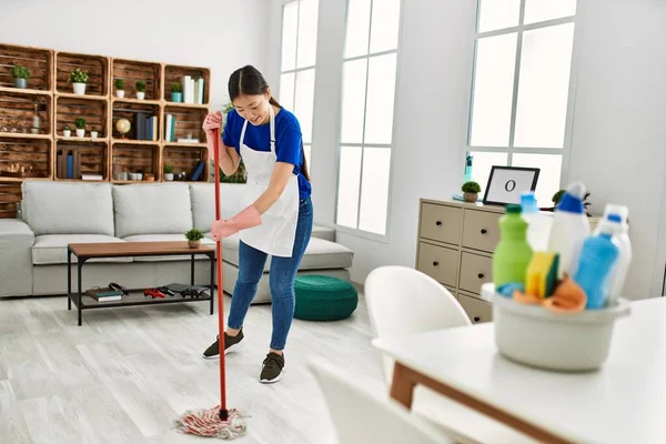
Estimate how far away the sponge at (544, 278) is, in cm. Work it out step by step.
Opposite edges: (545, 251), (539, 299)
Physical span ≈ 8.5 cm
Span in the image = √((545 − 539)² + (299 − 251)²) = 48 px
Focal length ≈ 670 px
Depth = focal length × physical span / span in the image = 670 × 8.5 / 48 = 118.6 cm
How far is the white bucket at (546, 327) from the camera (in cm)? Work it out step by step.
Opposite edges: (480, 293), (631, 311)
Physical span ≈ 27.4 cm
Span in the image = √((631 − 480)² + (311 − 293)²) = 152 px
Depth = focal length × physical span / span in the image = 670 × 27.4 / 152 = 120.8 cm
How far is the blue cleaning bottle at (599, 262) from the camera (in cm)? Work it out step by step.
Opposite edges: (607, 224), (586, 308)
Physical span ≈ 15.0 cm
Span in the image = √((607 − 586)² + (308 − 224)²) = 87 px
Depth = focal length × physical span / span in the image = 670 × 15.0 / 87 = 115.5 cm
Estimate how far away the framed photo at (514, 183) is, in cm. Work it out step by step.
Opposite edges: (486, 186), (536, 186)
Physical span ≈ 29.5 cm
Span in the image = 536 − 486 = 50 px
Depth = focal length × physical span / span in the image = 670 × 29.5 / 50 = 395.3 cm
